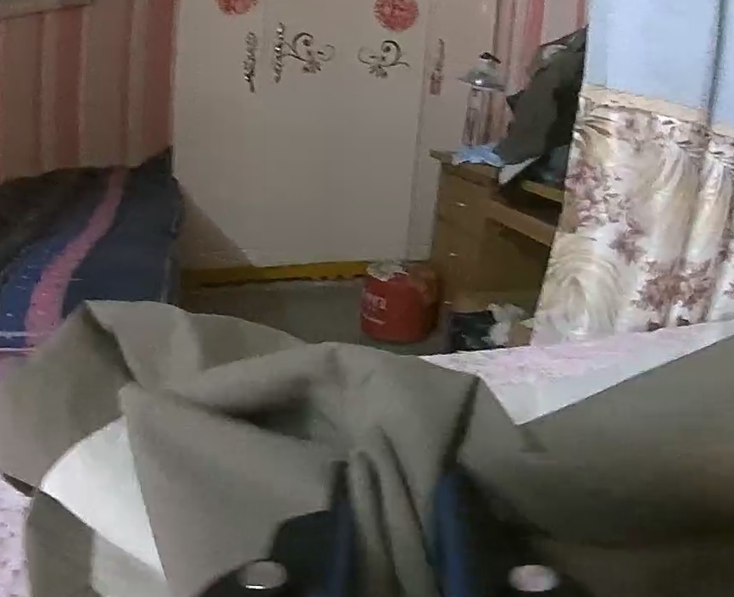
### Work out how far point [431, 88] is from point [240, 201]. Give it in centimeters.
111.5

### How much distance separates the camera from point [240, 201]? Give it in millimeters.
2458

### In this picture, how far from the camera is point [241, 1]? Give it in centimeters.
210.3

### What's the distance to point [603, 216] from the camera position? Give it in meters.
0.528

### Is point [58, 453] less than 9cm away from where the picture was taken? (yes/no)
no

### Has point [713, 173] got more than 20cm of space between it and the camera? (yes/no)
yes

